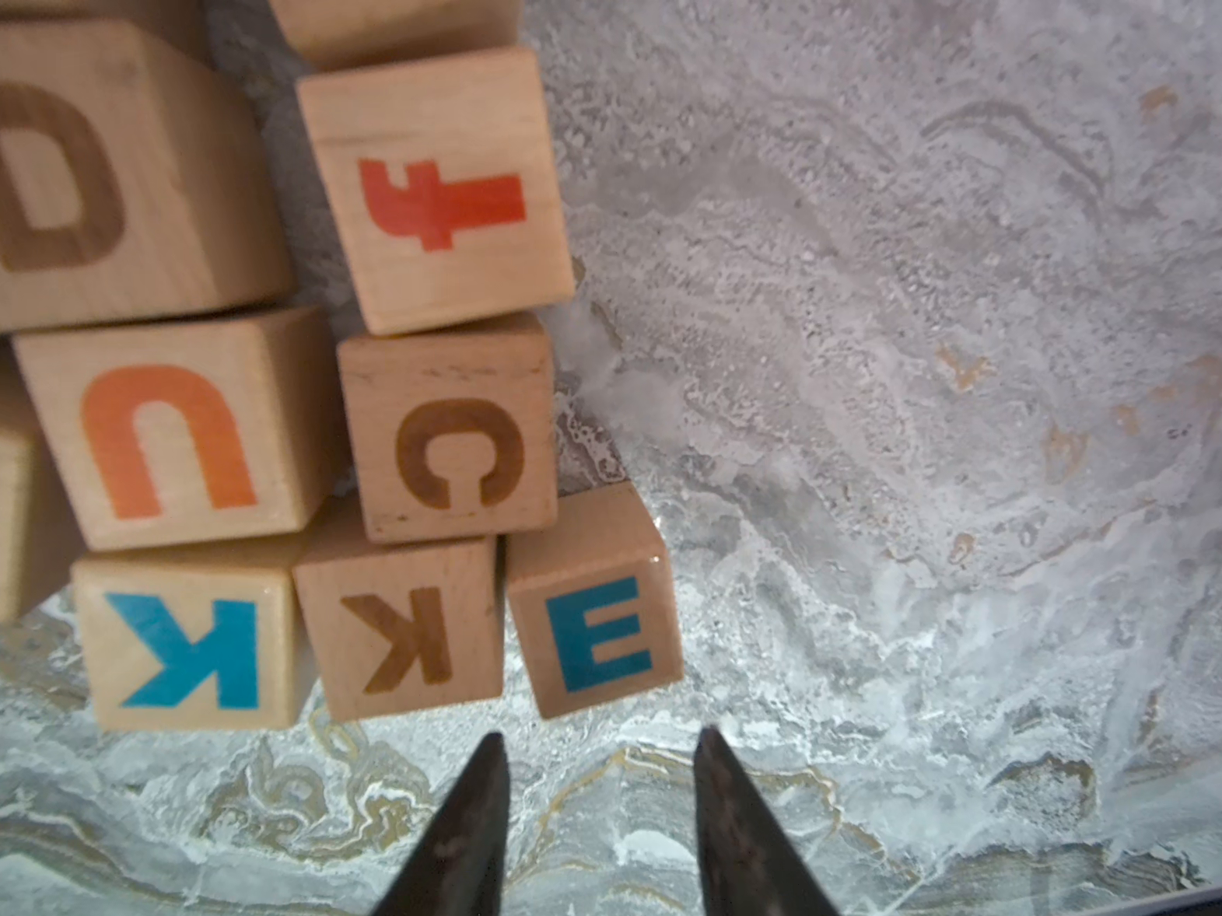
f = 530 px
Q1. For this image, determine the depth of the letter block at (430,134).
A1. Around 66mm

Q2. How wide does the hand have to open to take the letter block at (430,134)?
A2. Around 29mm

